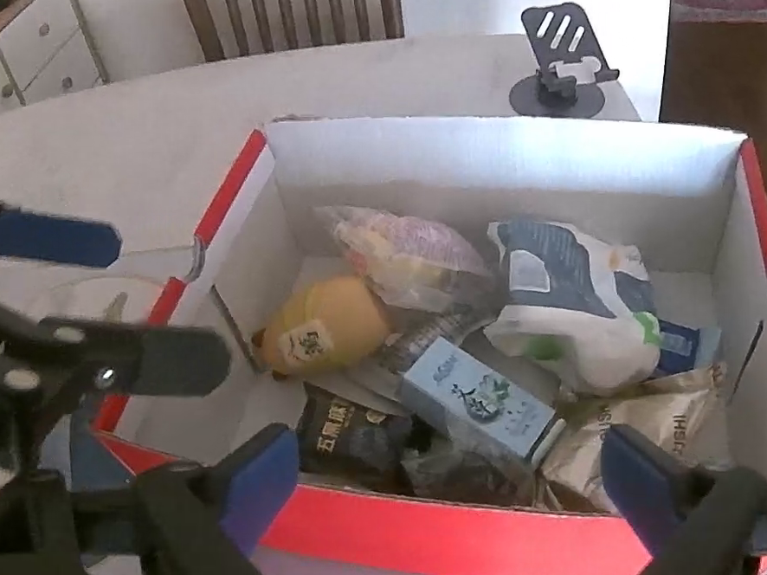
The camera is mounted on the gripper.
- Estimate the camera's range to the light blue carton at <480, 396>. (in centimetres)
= 30.2
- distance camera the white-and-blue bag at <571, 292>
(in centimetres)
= 30.4
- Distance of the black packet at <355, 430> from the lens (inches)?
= 11.9
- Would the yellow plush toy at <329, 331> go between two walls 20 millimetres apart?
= no
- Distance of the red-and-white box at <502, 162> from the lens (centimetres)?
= 35.3
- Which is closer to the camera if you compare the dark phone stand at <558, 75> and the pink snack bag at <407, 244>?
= pink snack bag
